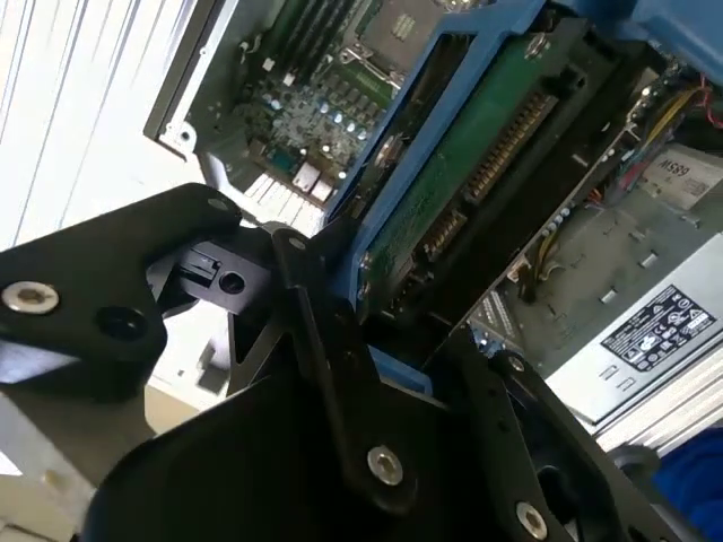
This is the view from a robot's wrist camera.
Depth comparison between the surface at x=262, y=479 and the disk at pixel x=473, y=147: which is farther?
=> The disk at pixel x=473, y=147
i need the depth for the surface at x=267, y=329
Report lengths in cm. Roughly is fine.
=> Roughly 10 centimeters
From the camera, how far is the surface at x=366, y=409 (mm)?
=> Roughly 74 millimeters
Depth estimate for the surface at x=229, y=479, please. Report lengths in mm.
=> Roughly 61 millimeters
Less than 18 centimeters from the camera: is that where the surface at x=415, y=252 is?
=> Yes
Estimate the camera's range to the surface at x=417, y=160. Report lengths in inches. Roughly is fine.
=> Roughly 5 inches
